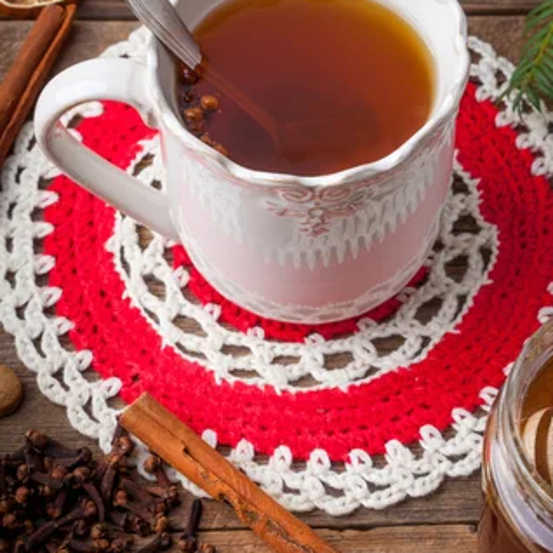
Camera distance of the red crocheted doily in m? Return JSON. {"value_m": 0.584}
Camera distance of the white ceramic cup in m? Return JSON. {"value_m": 0.533}
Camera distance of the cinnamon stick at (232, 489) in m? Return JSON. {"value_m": 0.565}
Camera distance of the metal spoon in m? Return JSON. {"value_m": 0.553}
